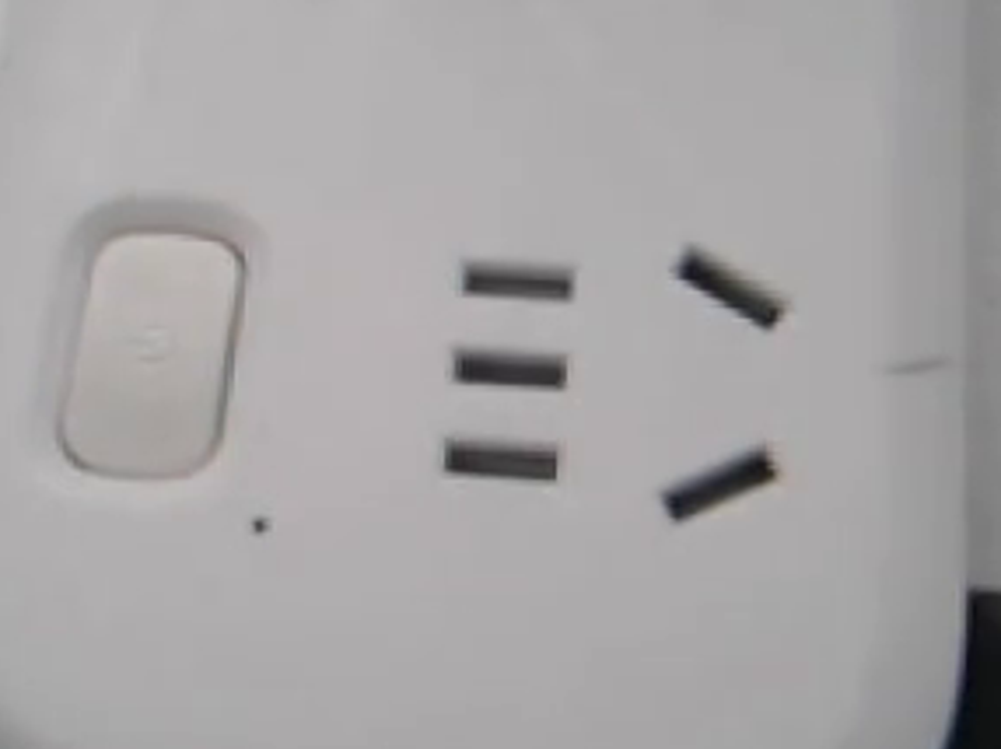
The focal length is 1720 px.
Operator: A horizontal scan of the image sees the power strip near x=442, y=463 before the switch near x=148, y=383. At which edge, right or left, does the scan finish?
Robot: left
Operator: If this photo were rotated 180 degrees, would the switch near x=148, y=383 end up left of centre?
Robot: no
